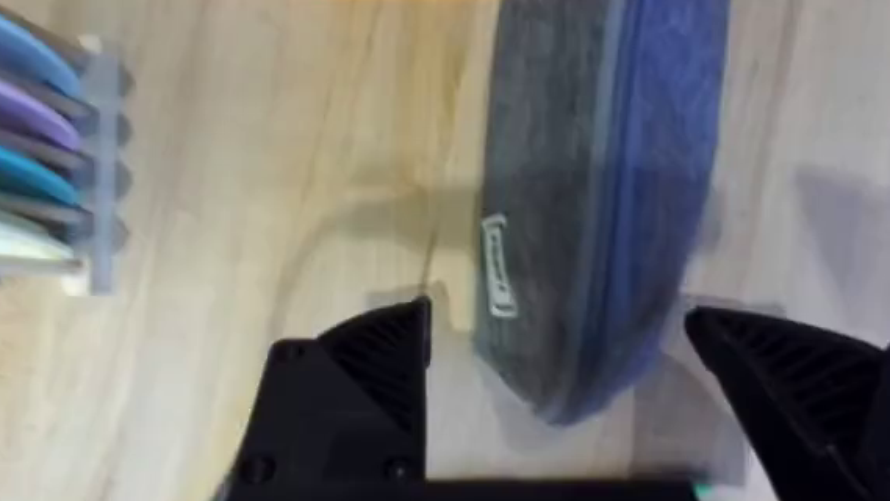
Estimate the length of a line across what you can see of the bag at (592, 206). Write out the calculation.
Actual size ≈ 7.8 cm
Endpoints: (480, 197), (701, 215)
Size in the image = √((701 − 480)² + (215 − 197)²) = 222 px
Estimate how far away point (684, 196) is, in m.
0.190
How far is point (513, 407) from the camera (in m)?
0.256
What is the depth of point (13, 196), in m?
0.239
